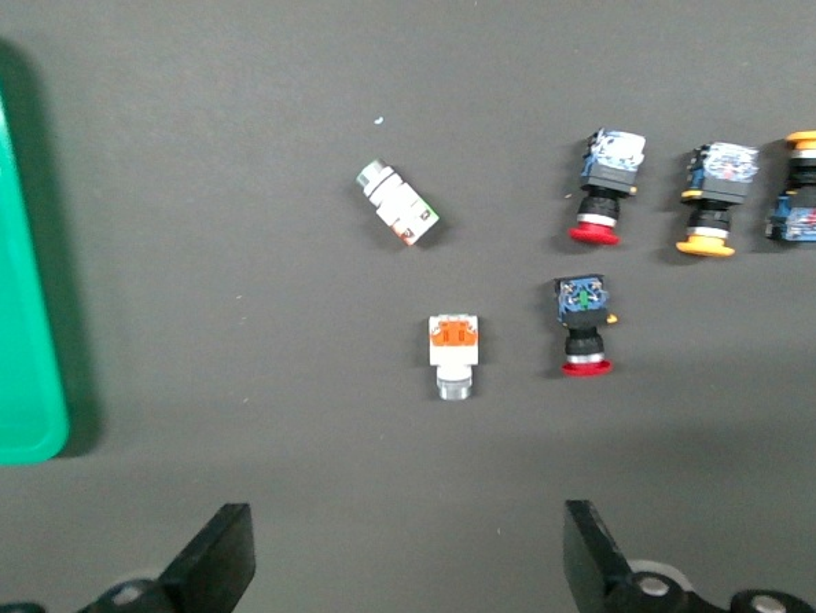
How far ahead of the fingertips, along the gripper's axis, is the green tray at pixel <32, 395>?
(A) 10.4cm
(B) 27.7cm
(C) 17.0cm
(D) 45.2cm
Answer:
B
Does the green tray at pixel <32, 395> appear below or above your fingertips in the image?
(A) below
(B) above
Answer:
B
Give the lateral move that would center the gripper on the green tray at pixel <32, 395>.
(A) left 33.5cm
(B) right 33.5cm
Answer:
A
